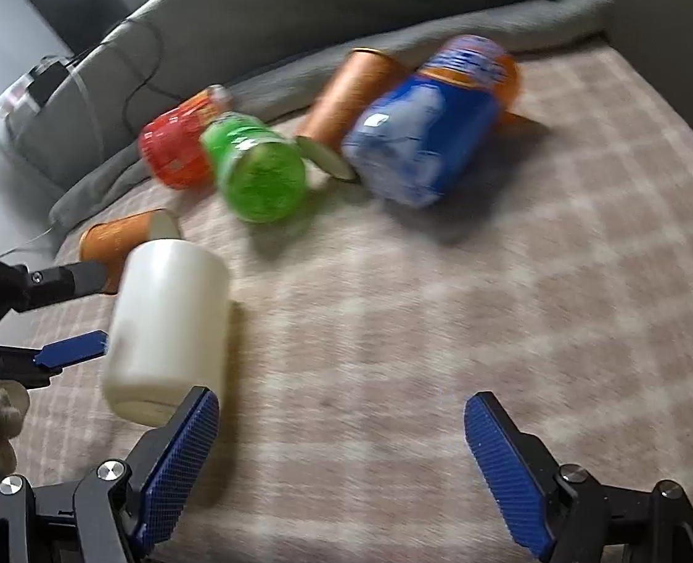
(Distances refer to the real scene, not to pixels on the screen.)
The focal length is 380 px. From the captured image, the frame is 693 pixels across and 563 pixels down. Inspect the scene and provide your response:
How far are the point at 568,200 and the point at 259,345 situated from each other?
19.8 centimetres

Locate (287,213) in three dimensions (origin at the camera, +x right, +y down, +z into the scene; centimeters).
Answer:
(-4.3, -5.0, 27.4)

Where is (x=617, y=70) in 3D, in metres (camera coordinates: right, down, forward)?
(0.225, -0.177, 0.218)

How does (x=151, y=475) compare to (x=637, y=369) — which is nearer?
(x=151, y=475)

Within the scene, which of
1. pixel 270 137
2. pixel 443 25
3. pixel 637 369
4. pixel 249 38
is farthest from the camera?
pixel 249 38

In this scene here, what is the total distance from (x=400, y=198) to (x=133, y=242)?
21.1cm

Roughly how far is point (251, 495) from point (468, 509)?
107mm

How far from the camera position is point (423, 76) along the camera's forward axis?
7.84 inches

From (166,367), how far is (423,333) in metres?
0.12

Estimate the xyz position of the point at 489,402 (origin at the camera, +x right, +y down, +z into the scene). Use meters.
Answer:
(0.042, 0.035, 0.100)

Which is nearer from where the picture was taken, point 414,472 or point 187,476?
point 187,476

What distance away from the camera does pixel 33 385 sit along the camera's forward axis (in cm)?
19.0

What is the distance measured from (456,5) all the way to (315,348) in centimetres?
35.4

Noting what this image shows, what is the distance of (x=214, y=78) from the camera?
15.10 inches

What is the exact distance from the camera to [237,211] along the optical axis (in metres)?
0.26

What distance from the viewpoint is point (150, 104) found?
0.41 meters

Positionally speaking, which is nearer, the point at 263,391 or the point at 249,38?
the point at 263,391

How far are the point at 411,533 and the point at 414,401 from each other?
0.06 m

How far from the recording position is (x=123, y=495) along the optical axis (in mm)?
64

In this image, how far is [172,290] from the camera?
0.19 metres

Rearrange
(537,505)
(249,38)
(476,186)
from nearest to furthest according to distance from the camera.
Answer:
(537,505)
(476,186)
(249,38)

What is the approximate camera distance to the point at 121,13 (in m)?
0.79

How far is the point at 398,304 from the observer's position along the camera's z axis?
0.641 feet
